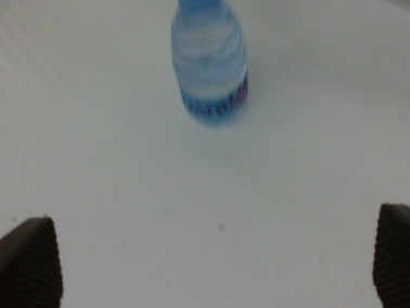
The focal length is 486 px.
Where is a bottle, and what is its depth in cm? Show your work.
Location: (208, 48)
Edges: (170, 46), (244, 40)
Size in the image = sqrt((244 - 170)^2 + (46 - 40)^2) = 74 px
Physical size: about 6.2 cm
Depth = focal length * physical size / size in the image = 486 * 6.2 / 74 = 40.7 cm
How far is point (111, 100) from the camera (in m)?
0.49
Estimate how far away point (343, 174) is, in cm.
44.1
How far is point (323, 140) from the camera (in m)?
0.46
